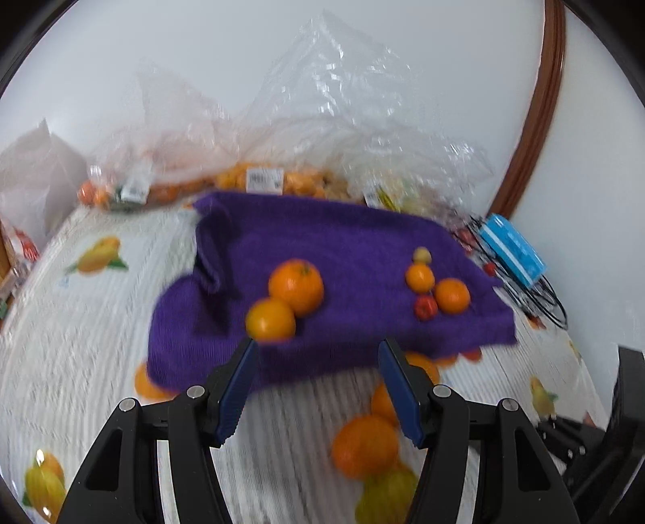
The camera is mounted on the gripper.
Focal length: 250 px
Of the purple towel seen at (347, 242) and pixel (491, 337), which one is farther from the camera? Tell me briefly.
The purple towel seen at (347, 242) is farther.
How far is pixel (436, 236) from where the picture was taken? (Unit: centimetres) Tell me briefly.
Around 34.8 centimetres.
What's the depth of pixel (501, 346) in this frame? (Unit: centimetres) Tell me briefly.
Maybe 24.1 centimetres.
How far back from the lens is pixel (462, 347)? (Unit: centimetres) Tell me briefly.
I'd estimate 21.1 centimetres.
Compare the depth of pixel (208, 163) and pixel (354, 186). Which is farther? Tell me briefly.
My answer is pixel (354, 186).
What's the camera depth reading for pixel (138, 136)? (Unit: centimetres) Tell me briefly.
I'd estimate 19.3 centimetres.
